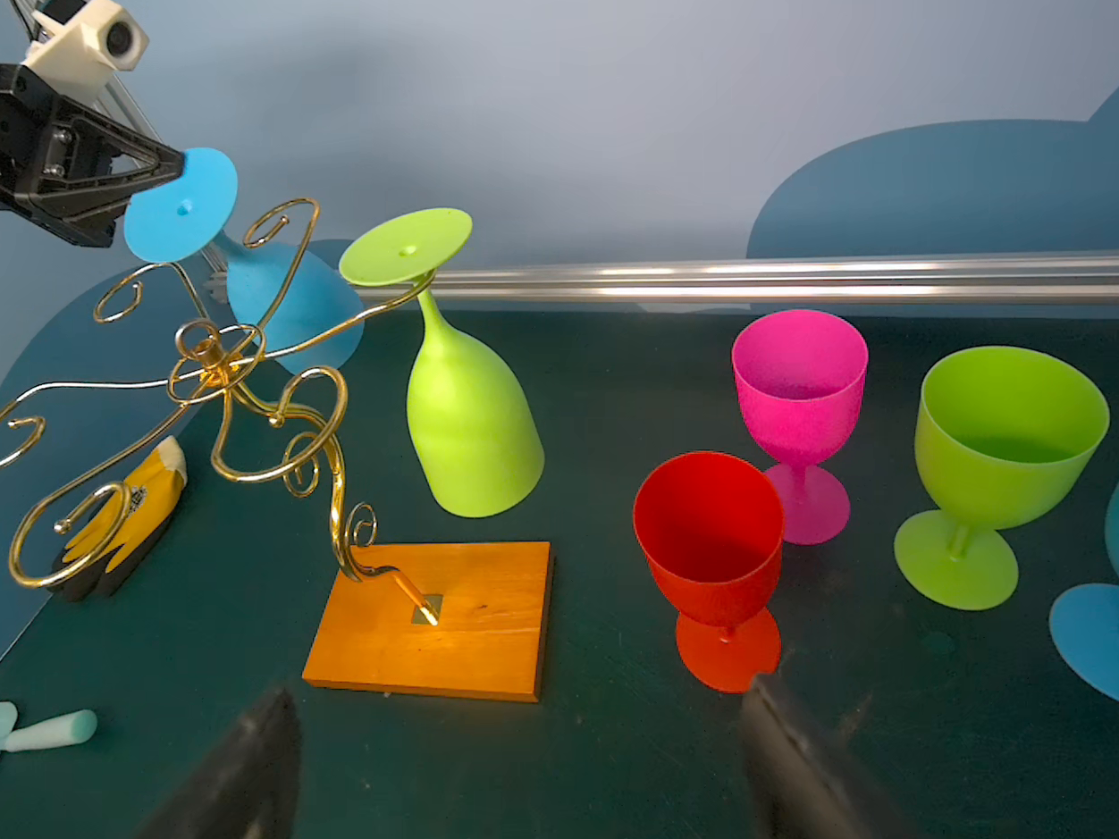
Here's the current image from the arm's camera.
1. farther from camera: the pink goblet at (797, 350) or the green goblet at (1012, 428)?
the pink goblet
2. How big is the green goblet at (1012, 428) along its longest side (centimeters)?
~18.1 centimetres
